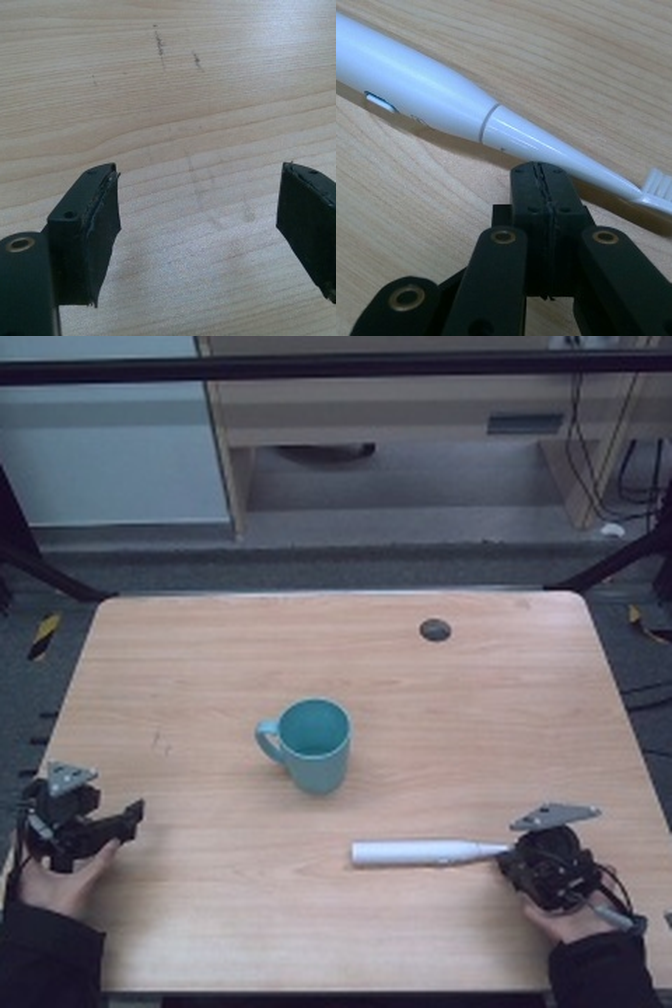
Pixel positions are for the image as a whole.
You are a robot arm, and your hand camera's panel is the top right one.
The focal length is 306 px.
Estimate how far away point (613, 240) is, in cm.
6.9
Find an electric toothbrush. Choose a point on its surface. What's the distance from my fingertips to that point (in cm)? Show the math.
Where the fingertips would meet: pixel (534, 185), depth: about 11.2 cm
Electric toothbrush: pixel (425, 87), depth: about 11.2 cm
Forward = object depth - fingertip depth = 11.2 - 11.2 = 0.0 cm
Right of the fingertips: about -4.0 cm
Down from the fingertips: about -3.6 cm
Straight-line distance = sqrt(forward^2 + right^2 + down^2) = sqrt(0.0^2 + (-4.0)^2 + (-3.6)^2) = 5.4 cm
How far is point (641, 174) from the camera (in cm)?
11.7
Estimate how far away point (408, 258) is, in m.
0.111
